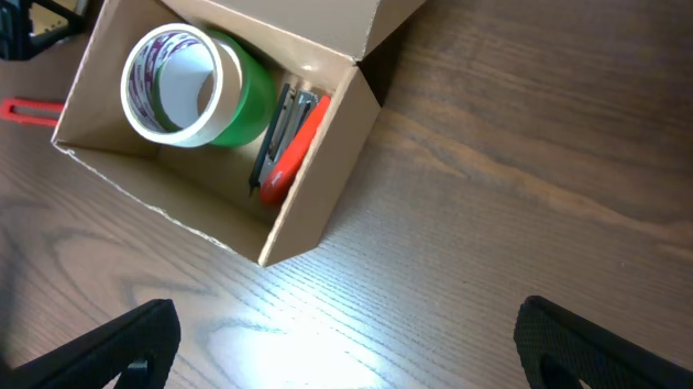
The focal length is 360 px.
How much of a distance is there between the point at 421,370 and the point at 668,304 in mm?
181

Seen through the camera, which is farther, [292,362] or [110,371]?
[292,362]

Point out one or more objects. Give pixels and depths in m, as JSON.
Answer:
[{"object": "roll", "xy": [177, 86], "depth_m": 0.297}, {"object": "container", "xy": [316, 212], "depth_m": 0.265}]

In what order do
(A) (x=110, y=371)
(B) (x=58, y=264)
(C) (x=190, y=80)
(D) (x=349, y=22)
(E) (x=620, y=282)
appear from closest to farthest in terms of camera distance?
(A) (x=110, y=371)
(D) (x=349, y=22)
(E) (x=620, y=282)
(C) (x=190, y=80)
(B) (x=58, y=264)

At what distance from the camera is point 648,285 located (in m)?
0.25

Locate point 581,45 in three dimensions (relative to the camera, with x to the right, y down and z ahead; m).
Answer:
(0.176, -0.112, 0.265)

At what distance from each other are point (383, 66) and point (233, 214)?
0.582 feet

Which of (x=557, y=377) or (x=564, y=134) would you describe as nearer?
(x=557, y=377)

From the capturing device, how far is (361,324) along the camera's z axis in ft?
0.98

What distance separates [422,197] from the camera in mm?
290

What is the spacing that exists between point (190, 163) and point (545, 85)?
1.025ft

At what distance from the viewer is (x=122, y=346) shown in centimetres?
7.3

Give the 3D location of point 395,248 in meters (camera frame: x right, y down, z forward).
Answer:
(0.040, 0.045, 0.295)

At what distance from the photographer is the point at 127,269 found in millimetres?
356

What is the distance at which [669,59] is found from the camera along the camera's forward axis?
9.93 inches

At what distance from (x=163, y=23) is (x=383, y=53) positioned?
179mm

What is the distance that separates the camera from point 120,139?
29.6 cm

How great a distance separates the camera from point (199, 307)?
1.102 ft
